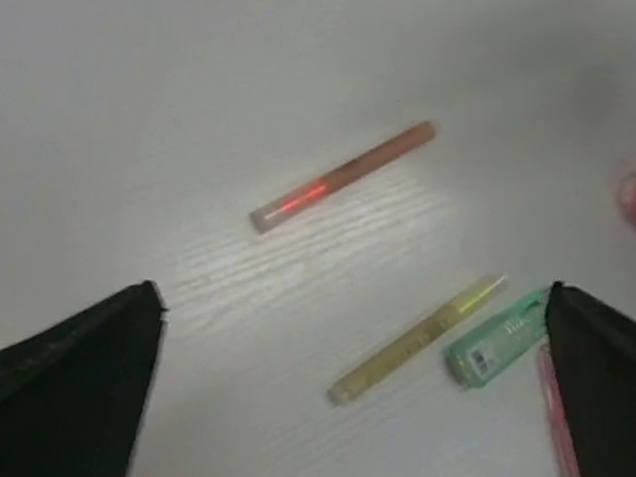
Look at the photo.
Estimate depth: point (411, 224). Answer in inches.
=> 14.8 inches
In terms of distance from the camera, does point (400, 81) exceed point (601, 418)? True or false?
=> True
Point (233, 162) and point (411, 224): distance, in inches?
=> 4.0 inches
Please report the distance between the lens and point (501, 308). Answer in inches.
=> 15.1 inches
